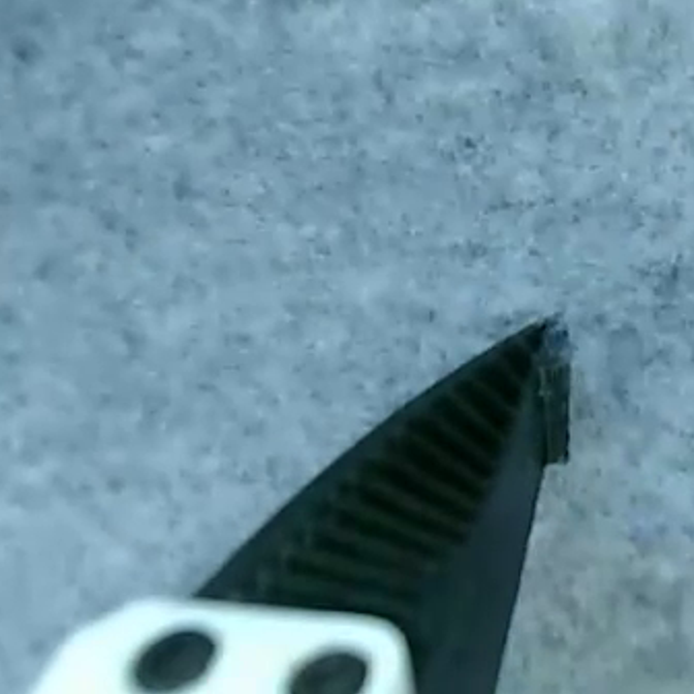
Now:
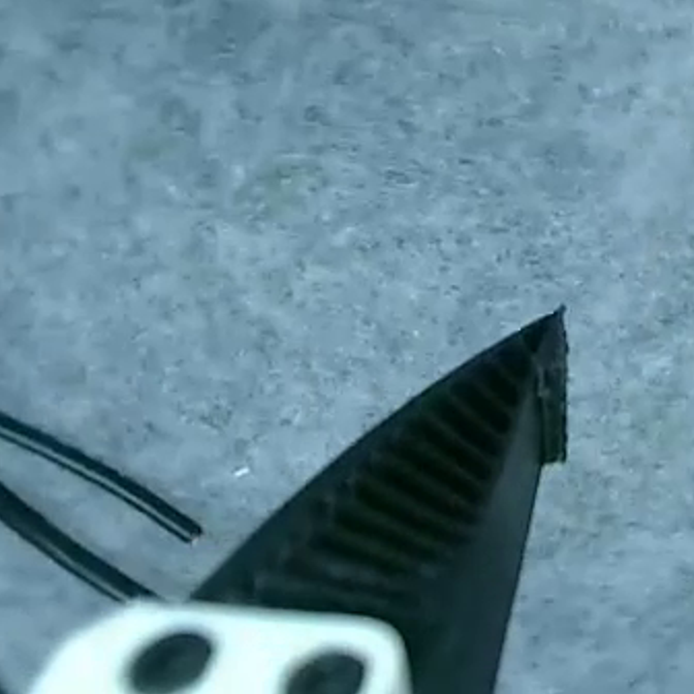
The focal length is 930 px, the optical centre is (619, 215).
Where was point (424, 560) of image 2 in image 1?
on the gripper
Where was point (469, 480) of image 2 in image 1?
on the gripper
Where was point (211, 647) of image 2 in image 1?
on the gripper
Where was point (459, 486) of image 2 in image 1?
on the gripper
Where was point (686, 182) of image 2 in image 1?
hidden
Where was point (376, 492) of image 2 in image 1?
on the gripper
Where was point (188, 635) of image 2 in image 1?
on the gripper
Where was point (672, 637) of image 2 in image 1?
out of view
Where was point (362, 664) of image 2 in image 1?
on the gripper
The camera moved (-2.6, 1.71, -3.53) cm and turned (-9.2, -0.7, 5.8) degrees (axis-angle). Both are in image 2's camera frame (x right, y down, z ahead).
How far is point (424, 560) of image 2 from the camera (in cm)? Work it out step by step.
Same point in image 1: it moves with the camera, so can't triangulate
Estimated depth ≈ 8.8 cm
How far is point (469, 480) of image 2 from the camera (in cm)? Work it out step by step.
Same point in image 1: it moves with the camera, so can't triangulate
Estimated depth ≈ 9.9 cm
